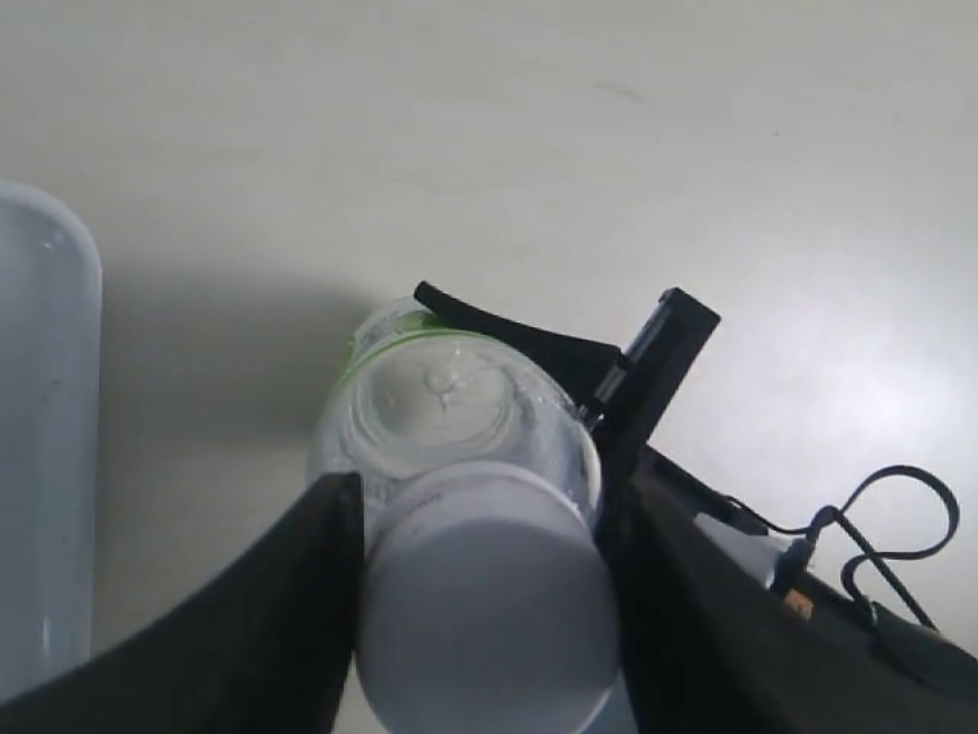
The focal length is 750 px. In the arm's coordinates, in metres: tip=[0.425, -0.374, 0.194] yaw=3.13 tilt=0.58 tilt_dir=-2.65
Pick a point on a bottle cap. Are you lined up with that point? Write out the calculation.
Bottle cap: at (486, 597)
Spot straight below the gripper: (230, 372)
Gap right in the image ≈ -0.014 m, after correcting for the viewing angle (in raw pixels, the point is right of the landing spot)
Gap up in the image ≈ 0.001 m
Image right, in the arm's axes = (cos(yaw), sin(yaw)) = (cos(3.13), sin(3.13)) = (-1.000, 0.012)
Image up, in the arm's axes = (-sin(yaw), cos(yaw)) = (-0.012, -1.000)
Move = gap right × image right + gap up × image up = -0.014 × (-1.000, 0.012) + 0.001 × (-0.012, -1.000) = (0.014, -0.001) m
Target = tip + move = (0.425, -0.374) + (0.014, -0.001) = (0.439, -0.375) m
Length of the move = √(0.014² + (-0.001)²) = 0.014 m
Lined up (within 0.02 m)? 0.014 < 0.02, so yes
